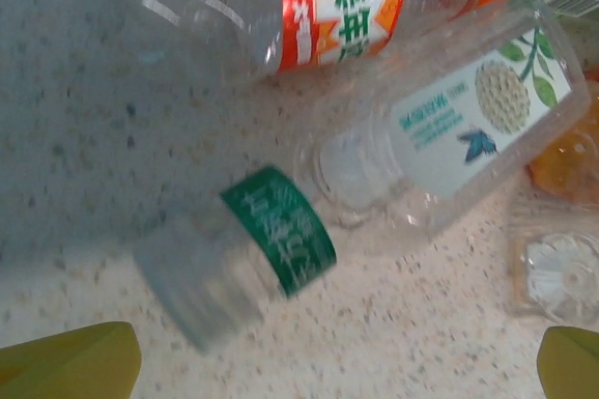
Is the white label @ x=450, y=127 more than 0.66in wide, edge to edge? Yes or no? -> yes
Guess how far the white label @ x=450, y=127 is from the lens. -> 5in
